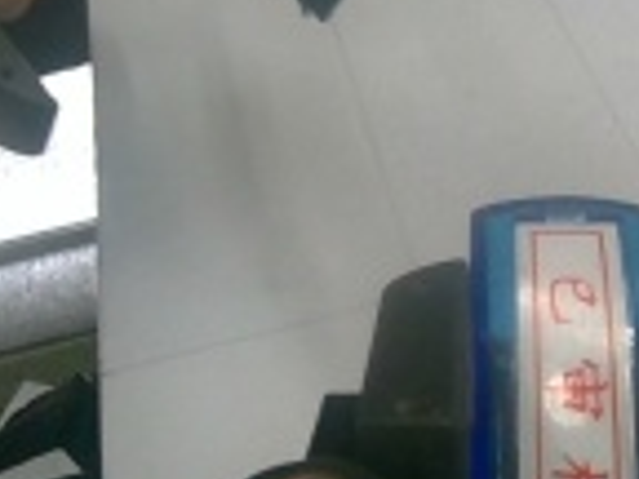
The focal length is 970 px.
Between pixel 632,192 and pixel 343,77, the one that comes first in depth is pixel 632,192.
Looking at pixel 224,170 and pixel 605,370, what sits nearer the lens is pixel 605,370.
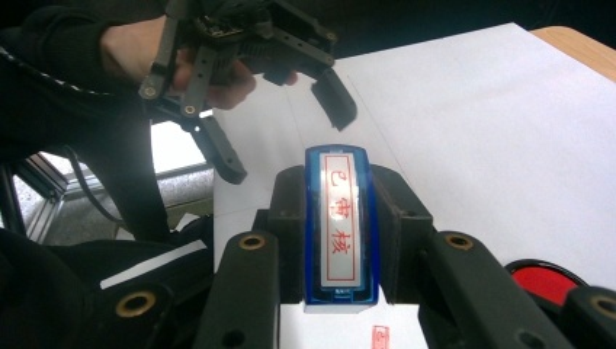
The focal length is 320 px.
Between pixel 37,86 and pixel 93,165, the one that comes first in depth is pixel 37,86.
